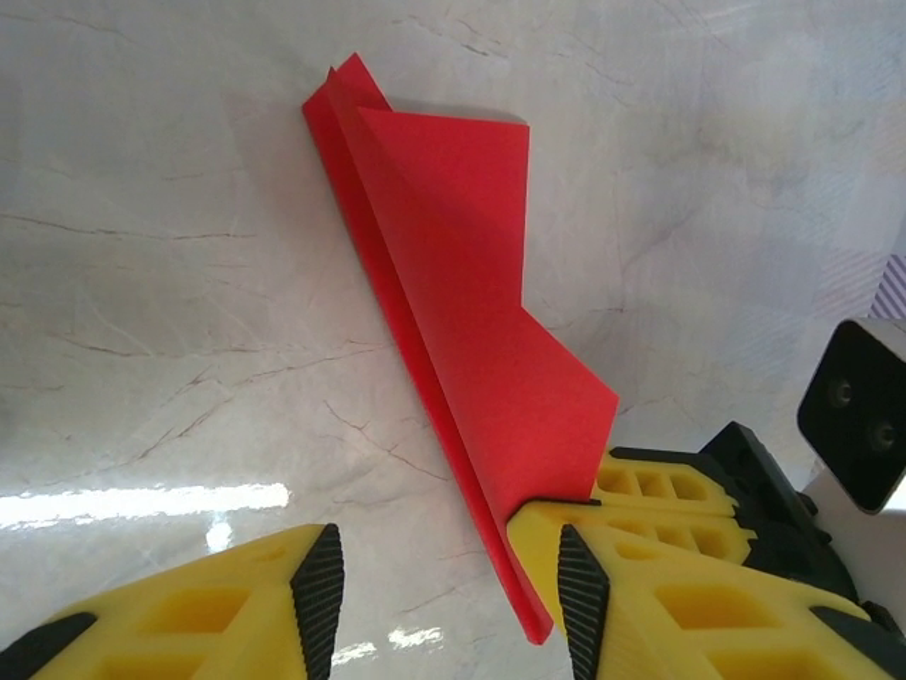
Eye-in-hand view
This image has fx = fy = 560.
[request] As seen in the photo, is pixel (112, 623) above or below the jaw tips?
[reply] Below
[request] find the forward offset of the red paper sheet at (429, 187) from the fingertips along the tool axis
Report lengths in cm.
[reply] 8.1
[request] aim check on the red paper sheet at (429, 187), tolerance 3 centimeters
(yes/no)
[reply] No
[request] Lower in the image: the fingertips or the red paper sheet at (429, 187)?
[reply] The fingertips
